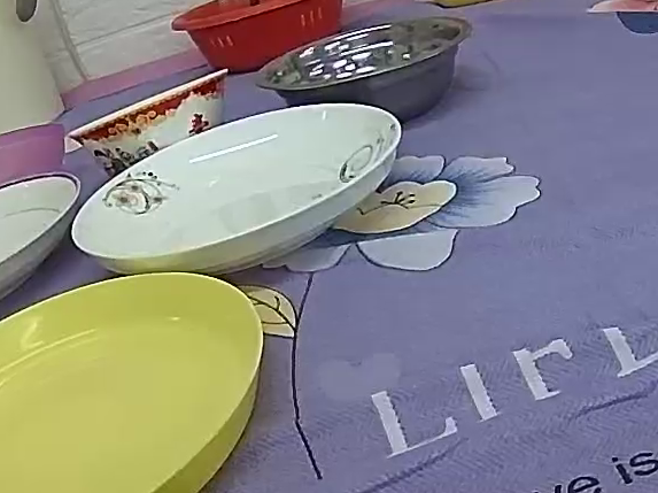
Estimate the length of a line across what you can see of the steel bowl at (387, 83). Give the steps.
True span ≈ 11.3 cm
Opposite edges: (274, 91), (455, 61)
Apparent span = √((455 − 274)² + (91 − 61)²) = 183 px
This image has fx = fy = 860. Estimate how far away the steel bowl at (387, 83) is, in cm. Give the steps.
Depth = focal length × true span ÷ apparent span = 860 × 11.3 ÷ 183 = 53.1 cm
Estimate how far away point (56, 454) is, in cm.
30.4
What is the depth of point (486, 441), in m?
0.256
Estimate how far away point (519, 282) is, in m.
0.331
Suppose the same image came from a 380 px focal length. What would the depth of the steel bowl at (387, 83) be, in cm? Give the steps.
Depth = focal length × true span ÷ apparent span = 380 × 11.3 ÷ 183 = 23.5 cm
